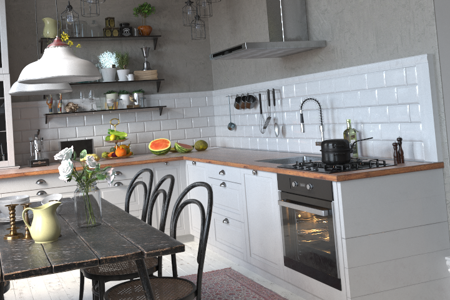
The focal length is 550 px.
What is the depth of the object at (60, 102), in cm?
584.9
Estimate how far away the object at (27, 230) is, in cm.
261.4
